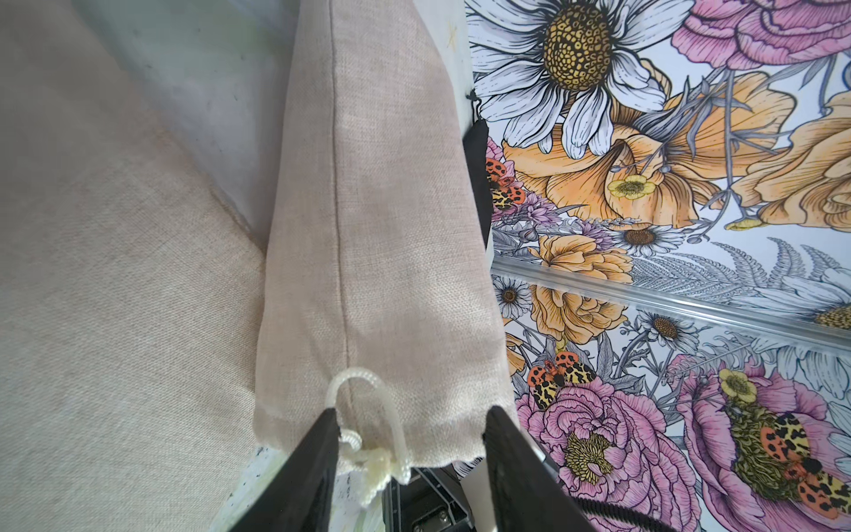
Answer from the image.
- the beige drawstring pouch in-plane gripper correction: 0.015 meters left, 0.023 meters up
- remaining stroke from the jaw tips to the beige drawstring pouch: 0.039 meters
